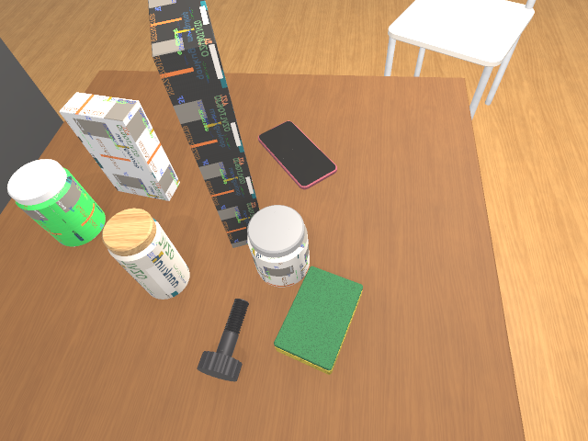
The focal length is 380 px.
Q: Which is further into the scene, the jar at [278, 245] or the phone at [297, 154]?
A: the phone
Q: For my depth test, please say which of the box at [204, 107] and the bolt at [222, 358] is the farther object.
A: the bolt
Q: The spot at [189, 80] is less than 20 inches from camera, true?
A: yep
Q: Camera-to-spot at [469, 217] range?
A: 21.7 inches
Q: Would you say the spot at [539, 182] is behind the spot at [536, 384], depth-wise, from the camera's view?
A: yep
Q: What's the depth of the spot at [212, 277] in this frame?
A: 20.8 inches
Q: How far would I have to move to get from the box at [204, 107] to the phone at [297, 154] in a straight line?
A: 11.8 inches
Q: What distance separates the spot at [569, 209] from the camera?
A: 58.6 inches
